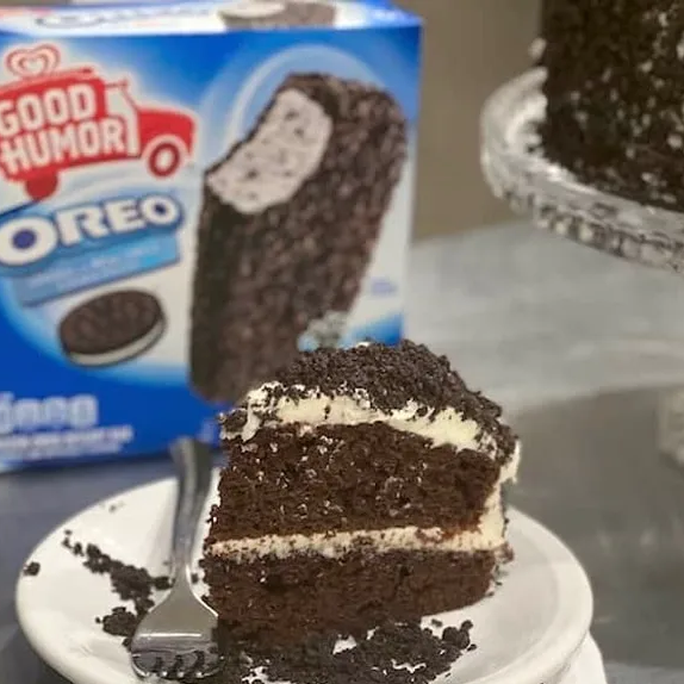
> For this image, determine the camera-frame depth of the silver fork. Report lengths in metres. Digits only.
0.63
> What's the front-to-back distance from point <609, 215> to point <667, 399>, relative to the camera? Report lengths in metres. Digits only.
0.15
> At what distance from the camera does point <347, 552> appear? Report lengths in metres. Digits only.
0.65
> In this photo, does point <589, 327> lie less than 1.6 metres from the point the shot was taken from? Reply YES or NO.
YES
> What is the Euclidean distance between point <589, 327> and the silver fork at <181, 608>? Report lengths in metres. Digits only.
0.37
